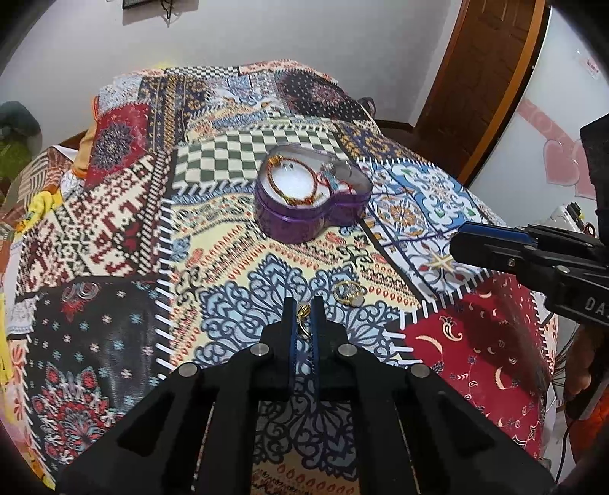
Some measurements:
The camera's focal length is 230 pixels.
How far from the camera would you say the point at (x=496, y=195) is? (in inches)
approx. 33.6 in

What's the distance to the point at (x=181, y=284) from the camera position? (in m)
approx. 0.142 m

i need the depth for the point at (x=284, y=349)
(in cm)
approx. 8.1 cm

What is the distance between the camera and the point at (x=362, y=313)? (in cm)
approx. 13.7 cm

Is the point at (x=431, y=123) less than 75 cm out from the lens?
nope

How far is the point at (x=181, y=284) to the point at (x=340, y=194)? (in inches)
approx. 5.2 in

